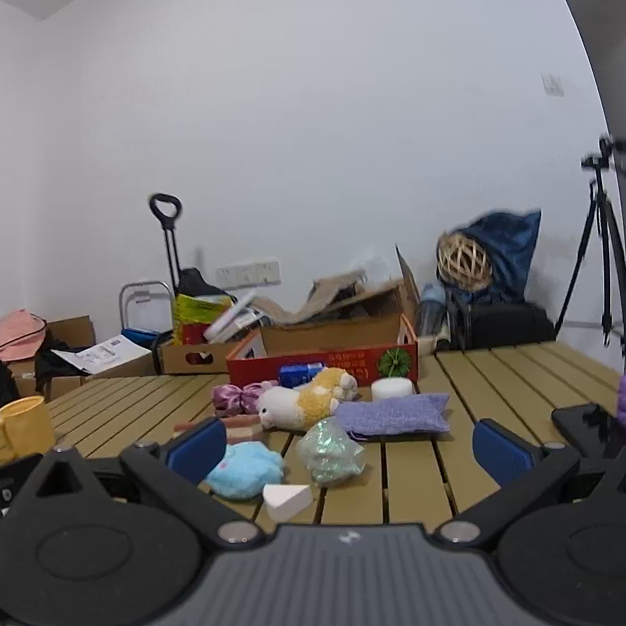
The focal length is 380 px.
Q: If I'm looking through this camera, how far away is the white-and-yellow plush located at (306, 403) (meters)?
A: 0.464 meters.
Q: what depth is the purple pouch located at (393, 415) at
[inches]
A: 16.8 inches.
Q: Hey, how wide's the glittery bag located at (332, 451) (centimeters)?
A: 5.2 centimeters.
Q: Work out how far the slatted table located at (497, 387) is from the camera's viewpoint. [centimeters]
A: 54.5 centimeters.
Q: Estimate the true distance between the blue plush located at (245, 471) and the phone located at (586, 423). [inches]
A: 14.5 inches.
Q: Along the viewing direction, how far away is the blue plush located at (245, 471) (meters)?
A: 0.329 meters.
